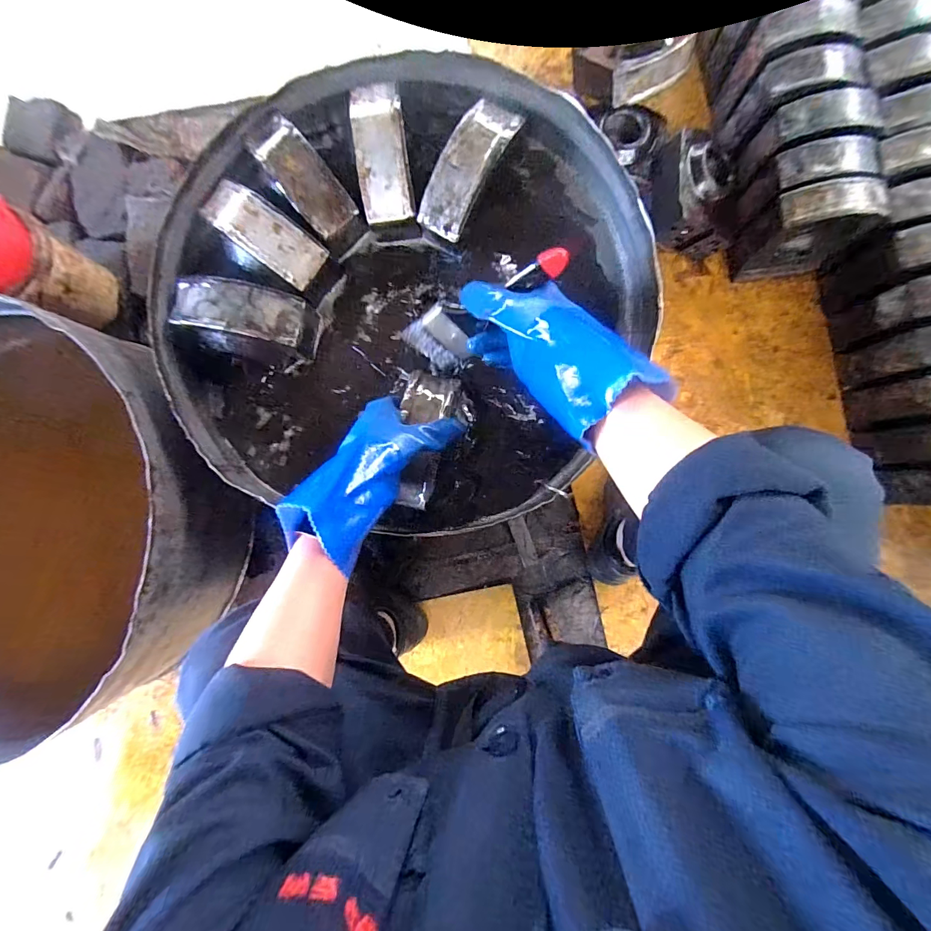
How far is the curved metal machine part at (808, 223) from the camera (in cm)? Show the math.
Edge pixels: (735, 282), (877, 178)
Physical span ~ 31.3 cm
Span in the image = sqrt((877 - 735)**2 + (282 - 178)**2) = 176 px
Focal length ~ 410 px
Distance = focal length * physical span / span in the image = 410 * 31.3 / 176 = 72.9 cm
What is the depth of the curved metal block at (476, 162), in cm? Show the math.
Edge pixels: (499, 105), (427, 234)
Physical span ~ 17.3 cm
Span in the image = sqrt((499 - 427)**2 + (234 - 105)**2) = 148 px
Distance = focal length * physical span / span in the image = 410 * 17.3 / 148 = 47.9 cm
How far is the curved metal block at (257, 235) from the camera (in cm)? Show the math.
Edge pixels: (211, 196), (316, 278)
Physical span ~ 15.7 cm
Span in the image = sqrt((316 - 211)**2 + (278 - 196)**2) = 133 px
Distance = focal length * physical span / span in the image = 410 * 15.7 / 133 = 48.4 cm
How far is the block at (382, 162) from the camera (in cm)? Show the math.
Edge pixels: (371, 85), (390, 224)
Physical span ~ 16.5 cm
Span in the image = sqrt((390 - 371)**2 + (224 - 85)**2) = 140 px
Distance = focal length * physical span / span in the image = 410 * 16.5 / 140 = 48.3 cm
